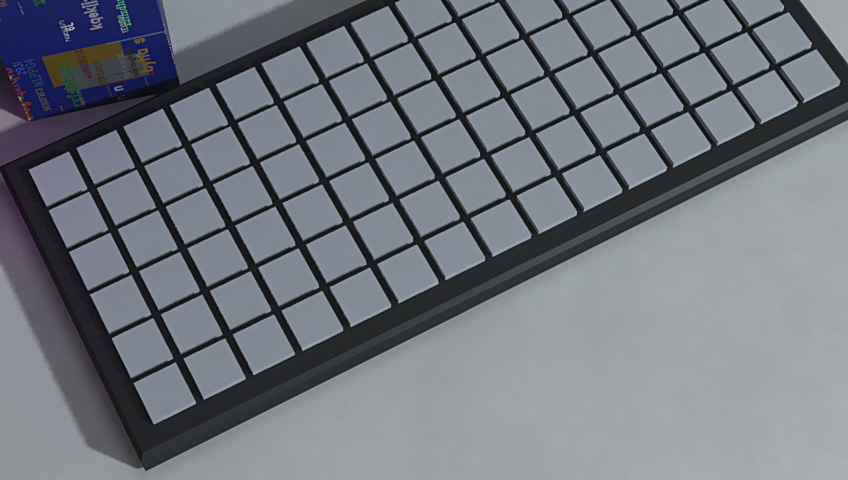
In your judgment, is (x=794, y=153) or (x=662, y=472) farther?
(x=794, y=153)

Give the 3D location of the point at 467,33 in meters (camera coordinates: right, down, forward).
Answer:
(0.017, -0.079, 0.651)

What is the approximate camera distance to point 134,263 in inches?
24.04

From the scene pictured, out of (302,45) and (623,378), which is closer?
(623,378)

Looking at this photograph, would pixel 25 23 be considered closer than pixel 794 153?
Yes

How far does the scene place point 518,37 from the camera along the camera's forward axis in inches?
25.57

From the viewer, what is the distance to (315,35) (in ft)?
2.137

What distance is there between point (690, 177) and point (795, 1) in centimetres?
8.9

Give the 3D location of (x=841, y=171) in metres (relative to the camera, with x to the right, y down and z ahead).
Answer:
(0.157, -0.026, 0.639)

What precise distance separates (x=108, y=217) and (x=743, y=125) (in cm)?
23.6

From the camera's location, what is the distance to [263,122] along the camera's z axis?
2.072 feet

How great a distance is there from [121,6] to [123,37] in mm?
19

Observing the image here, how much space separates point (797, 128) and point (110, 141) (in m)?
0.255

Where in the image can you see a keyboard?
(394, 182)

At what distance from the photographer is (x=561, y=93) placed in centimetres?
63.9

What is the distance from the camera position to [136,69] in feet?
2.094

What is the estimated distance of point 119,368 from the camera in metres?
0.593

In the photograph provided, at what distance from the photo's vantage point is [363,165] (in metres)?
0.623
